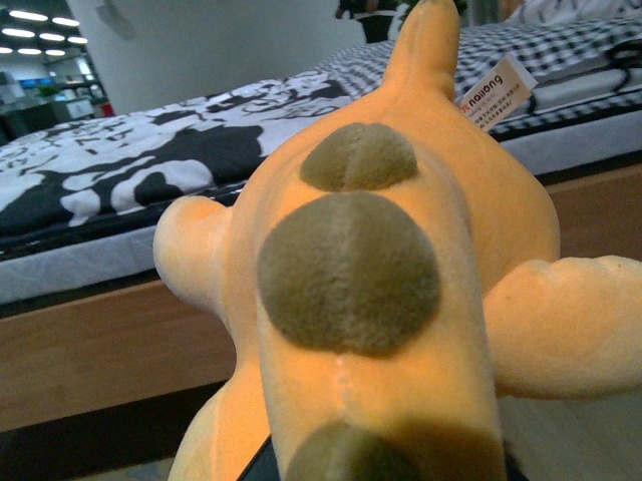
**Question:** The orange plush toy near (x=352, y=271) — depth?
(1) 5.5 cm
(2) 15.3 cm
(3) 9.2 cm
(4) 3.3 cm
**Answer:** 1

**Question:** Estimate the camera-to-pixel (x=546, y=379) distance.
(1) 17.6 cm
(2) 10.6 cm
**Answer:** 2

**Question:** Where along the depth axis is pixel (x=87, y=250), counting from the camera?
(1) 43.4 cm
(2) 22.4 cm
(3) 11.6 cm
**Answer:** 1

